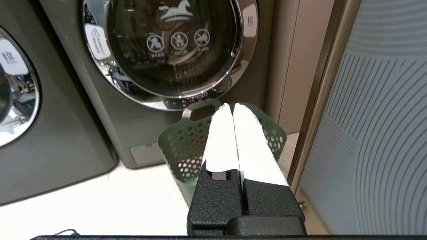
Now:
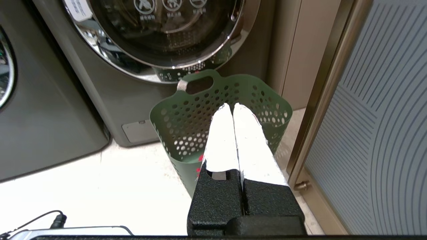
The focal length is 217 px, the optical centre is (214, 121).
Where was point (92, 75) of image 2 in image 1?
[106, 103]
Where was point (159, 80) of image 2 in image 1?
[165, 108]
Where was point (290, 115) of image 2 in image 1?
[284, 141]
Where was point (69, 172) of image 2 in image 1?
[79, 192]
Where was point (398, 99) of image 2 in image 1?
[372, 131]
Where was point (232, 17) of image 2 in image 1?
[232, 53]
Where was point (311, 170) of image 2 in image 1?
[306, 192]
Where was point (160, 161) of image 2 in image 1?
[166, 183]
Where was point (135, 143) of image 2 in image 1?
[142, 165]
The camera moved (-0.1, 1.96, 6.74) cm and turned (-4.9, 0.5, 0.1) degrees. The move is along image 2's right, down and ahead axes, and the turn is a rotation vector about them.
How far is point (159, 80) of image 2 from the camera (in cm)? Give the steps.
In image 1: (165, 108)
Lens distortion: small
Without the rotation = (165, 108) rotated by (4.9, -0.5, -0.1) degrees = (163, 89)
Disparity in y = 89 - 80 = 9 px, too small to triangulate
Estimated depth ≈ 73.3 cm
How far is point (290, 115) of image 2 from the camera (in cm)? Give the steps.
In image 1: (284, 141)
Lens distortion: small
Without the rotation = (284, 141) rotated by (4.9, -0.5, -0.1) degrees = (282, 122)
Disparity in x = 282 - 290 = -8 px, too small to triangulate
Estimated depth ≈ 64.2 cm
